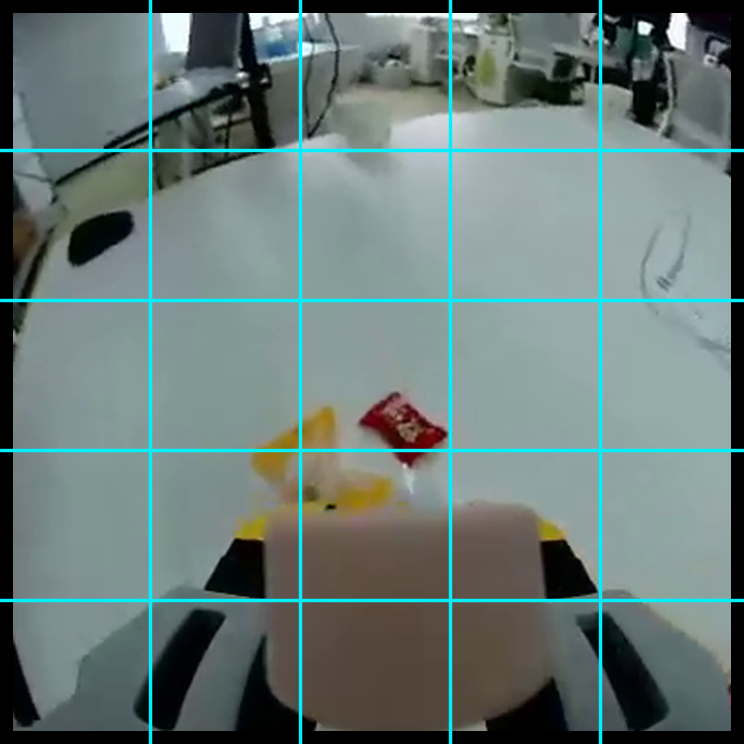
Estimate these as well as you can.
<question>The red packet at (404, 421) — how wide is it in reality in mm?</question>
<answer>I'd say 23 mm.</answer>
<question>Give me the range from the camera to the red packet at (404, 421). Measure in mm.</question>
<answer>Roughly 200 mm.</answer>
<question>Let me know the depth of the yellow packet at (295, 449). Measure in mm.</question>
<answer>Maybe 182 mm.</answer>
